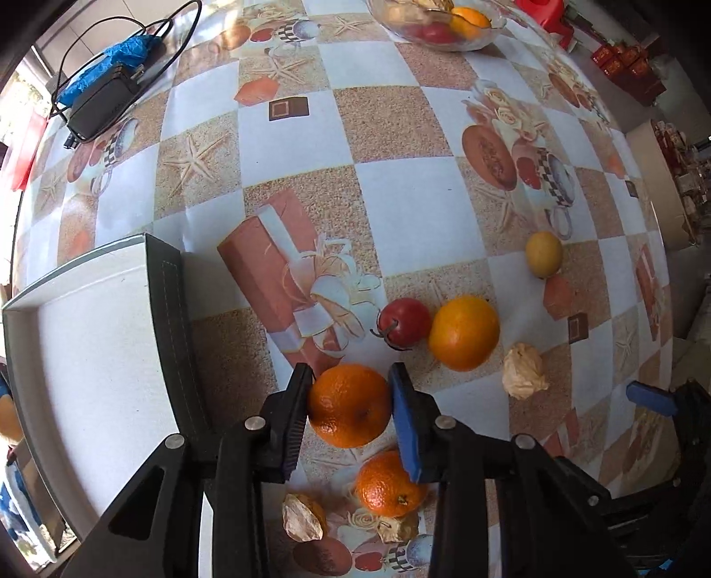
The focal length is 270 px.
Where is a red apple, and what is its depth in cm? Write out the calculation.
Position in the image: (405, 322)
Edge pixels: (385, 342), (423, 304)
Span in the image = sqrt((423 - 385)**2 + (342 - 304)**2) = 54 px
Physical span ~ 2.4 cm
Distance = focal length * physical span / span in the image = 270 * 2.4 / 54 = 12.0 cm
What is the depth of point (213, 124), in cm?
13.4
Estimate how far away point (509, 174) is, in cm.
14.4
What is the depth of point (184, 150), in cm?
13.3
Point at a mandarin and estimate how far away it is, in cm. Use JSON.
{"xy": [349, 404], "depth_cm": 9.7}
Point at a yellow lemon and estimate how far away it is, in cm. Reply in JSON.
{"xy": [545, 253], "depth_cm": 12.2}
